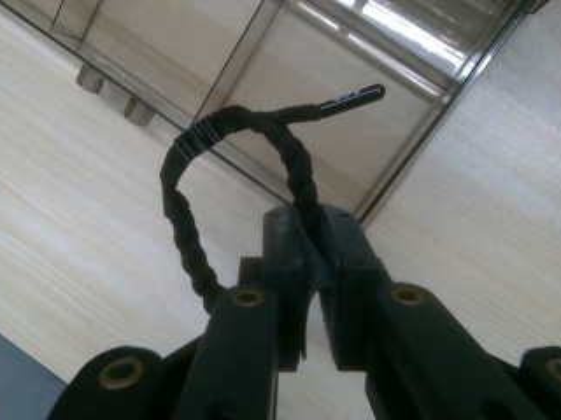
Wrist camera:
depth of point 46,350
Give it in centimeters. ~18.0 cm
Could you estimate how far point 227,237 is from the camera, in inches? ~6.3 in
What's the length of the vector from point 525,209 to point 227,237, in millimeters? ~114 mm
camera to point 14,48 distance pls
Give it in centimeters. ~16.8 cm
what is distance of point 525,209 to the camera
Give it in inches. ~5.6 in
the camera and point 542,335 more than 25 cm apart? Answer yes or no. no
